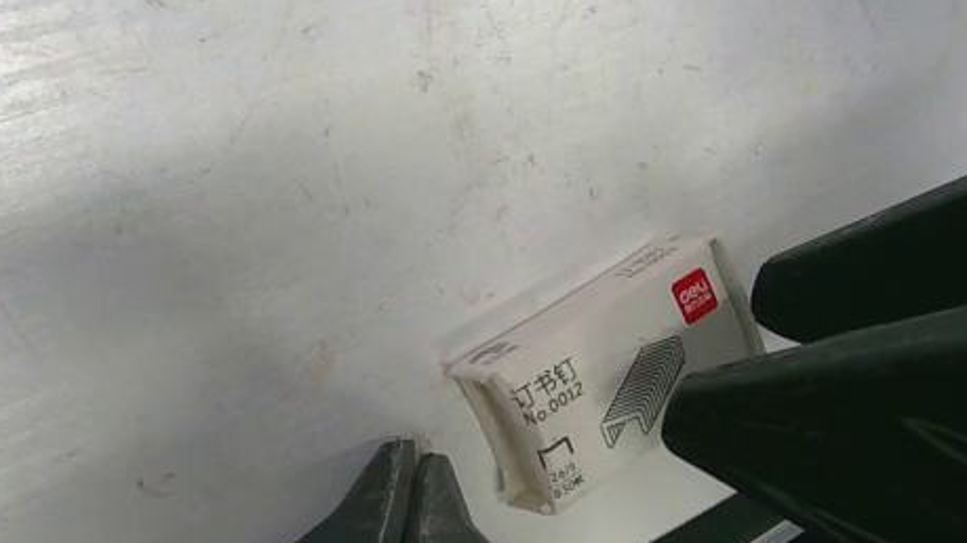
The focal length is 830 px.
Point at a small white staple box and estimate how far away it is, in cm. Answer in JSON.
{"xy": [565, 390], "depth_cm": 14.4}
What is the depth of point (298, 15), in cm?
13.0
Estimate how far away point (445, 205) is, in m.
0.147
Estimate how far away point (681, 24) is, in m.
0.162
